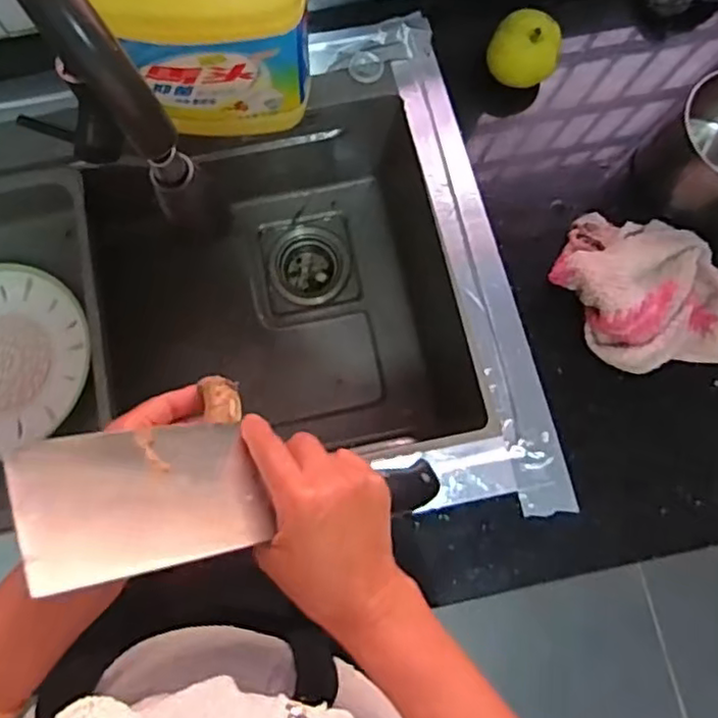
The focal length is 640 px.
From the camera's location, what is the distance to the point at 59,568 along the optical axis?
0.308 m

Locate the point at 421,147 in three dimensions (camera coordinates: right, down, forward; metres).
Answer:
(0.063, -0.224, 0.647)

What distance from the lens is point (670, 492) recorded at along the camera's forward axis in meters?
0.626

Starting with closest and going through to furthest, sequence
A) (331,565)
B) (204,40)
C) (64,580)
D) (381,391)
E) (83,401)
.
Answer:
(64,580) < (331,565) < (204,40) < (83,401) < (381,391)

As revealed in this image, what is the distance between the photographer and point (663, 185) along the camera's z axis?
614 mm

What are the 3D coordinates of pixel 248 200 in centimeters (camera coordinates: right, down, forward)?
(-15.0, -21.8, 83.0)

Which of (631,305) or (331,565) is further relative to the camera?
(631,305)

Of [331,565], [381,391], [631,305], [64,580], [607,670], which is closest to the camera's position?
[64,580]

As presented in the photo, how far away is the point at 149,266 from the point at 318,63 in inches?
12.88

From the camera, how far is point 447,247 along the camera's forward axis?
637mm

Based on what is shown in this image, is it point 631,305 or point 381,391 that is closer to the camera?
point 631,305

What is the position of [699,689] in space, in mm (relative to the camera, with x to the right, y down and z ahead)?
(651, 621, 1421)

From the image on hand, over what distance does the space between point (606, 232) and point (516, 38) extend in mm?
209

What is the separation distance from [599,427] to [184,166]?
0.440 meters

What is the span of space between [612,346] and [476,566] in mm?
233

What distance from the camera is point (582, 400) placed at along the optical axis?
2.047ft

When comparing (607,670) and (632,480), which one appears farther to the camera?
(607,670)

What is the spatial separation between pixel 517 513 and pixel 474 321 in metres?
0.175

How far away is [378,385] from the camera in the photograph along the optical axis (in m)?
0.823

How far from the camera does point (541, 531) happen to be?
0.617 meters

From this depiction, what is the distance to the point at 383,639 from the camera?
1.250 ft

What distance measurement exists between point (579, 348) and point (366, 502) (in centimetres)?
32.0

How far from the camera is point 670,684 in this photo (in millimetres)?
1418
